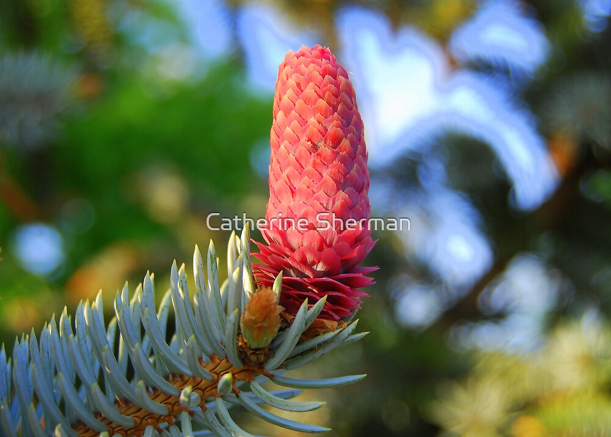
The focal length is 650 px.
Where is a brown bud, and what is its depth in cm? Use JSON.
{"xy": [261, 318], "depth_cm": 10.8}
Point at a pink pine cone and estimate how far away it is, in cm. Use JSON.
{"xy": [316, 187], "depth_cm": 11.8}
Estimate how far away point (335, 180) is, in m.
0.118
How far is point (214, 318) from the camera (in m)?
0.116
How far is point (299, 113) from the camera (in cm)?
12.1
